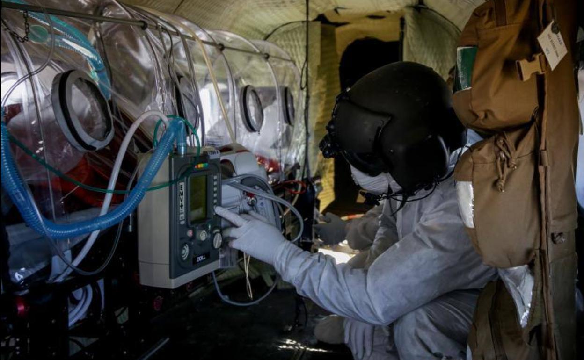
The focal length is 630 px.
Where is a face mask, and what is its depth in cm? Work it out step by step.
Pixel: (374, 182)
Edge pixels: (351, 176), (398, 188)
Size in pixels = sqrt((398 - 351)^2 + (188 - 176)^2) = 49 px
Actual size ≈ 11.8 cm
Depth = focal length * actual size / size in pixels = 630 * 11.8 / 49 = 151.7 cm
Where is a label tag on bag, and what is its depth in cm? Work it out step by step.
Pixel: (552, 44)
Edge pixels: (549, 23), (555, 68)
Size in pixels = sqrt((555 - 549)^2 + (68 - 23)^2) = 45 px
Actual size ≈ 7.5 cm
Depth = focal length * actual size / size in pixels = 630 * 7.5 / 45 = 105.0 cm
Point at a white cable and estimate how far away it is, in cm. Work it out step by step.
Pixel: (112, 185)
Edge pixels: (62, 280), (149, 110)
Size in pixels = sqrt((149 - 62)^2 + (280 - 110)^2) = 191 px
Actual size ≈ 37.3 cm
Depth = focal length * actual size / size in pixels = 630 * 37.3 / 191 = 123.0 cm
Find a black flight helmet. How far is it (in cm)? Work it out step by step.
Pixel: (396, 125)
Edge pixels: (330, 119), (465, 133)
Size in pixels = sqrt((465 - 330)^2 + (133 - 119)^2) = 136 px
Actual size ≈ 29.8 cm
Depth = focal length * actual size / size in pixels = 630 * 29.8 / 136 = 138.0 cm
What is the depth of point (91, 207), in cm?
131.0
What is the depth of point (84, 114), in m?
1.257
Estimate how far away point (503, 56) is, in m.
1.074
